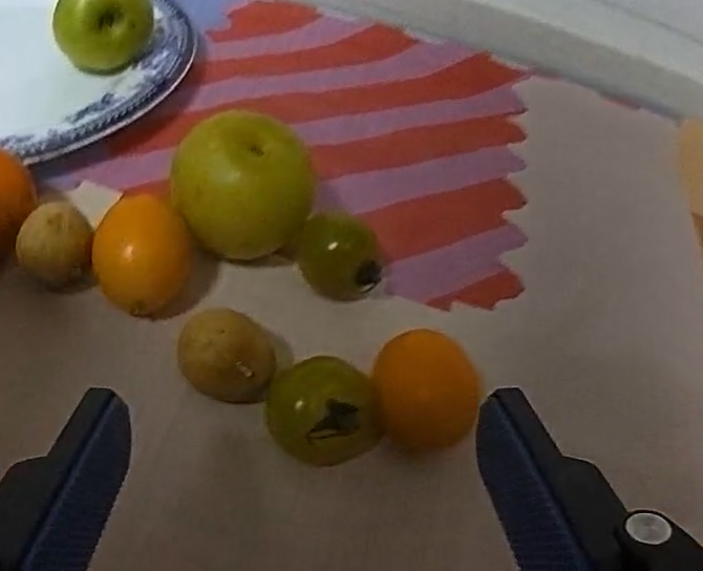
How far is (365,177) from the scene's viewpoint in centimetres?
27.1

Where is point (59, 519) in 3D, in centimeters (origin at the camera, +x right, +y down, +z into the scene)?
(-3.8, 3.2, 7.6)

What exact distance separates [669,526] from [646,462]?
0.138 metres

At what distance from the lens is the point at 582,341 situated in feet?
0.759

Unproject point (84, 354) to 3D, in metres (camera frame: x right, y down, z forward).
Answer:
(-0.081, 0.022, 0.185)

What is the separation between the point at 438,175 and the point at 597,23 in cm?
15.5

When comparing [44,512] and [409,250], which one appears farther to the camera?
[409,250]

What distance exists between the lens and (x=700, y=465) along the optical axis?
201 millimetres

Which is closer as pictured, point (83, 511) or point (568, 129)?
point (83, 511)

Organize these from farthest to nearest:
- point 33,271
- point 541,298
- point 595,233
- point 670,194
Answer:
point 670,194 → point 595,233 → point 541,298 → point 33,271

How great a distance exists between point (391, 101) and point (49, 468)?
27.1cm

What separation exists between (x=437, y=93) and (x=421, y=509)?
0.231 m

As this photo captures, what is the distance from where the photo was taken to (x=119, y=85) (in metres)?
0.272

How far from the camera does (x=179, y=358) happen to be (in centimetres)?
17.9

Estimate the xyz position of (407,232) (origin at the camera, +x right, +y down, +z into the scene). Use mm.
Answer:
(22, -21, 253)

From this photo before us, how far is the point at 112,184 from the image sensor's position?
239 millimetres

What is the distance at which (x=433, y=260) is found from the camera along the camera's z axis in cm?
24.4

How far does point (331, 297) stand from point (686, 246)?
0.185 meters

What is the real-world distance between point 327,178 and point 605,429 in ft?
0.483

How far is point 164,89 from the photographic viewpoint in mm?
263

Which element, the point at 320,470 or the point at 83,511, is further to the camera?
the point at 320,470

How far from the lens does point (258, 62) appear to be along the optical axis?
1.054 feet

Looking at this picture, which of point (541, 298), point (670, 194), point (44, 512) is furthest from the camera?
point (670, 194)
